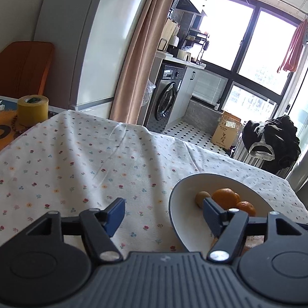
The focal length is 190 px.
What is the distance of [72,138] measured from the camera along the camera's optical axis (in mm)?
349

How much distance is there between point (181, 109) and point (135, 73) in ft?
5.115

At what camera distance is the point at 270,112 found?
2337mm

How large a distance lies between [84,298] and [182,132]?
2.529m

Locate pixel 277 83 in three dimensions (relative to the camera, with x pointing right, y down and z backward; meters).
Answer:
(1.741, -1.022, -2.097)

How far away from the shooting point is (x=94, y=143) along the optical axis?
371 mm

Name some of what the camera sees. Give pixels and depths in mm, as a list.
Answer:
- plate (184, 198): 276 mm
- large orange (224, 198): 277 mm

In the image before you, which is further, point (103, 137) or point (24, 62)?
point (24, 62)

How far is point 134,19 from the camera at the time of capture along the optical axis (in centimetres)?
88.9

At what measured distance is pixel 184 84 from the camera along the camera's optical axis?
2.187 metres

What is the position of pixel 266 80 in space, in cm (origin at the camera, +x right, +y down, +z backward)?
(159.7, -106.5, -218.2)

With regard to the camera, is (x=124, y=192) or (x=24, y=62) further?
(x=24, y=62)

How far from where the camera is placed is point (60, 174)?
266 millimetres

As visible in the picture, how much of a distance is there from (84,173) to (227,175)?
1.036 feet

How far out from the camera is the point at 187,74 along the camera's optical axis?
2094 mm

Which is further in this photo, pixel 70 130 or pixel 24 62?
pixel 24 62

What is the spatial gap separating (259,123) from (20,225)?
139.8 cm

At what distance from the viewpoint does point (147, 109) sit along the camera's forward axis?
1.653m
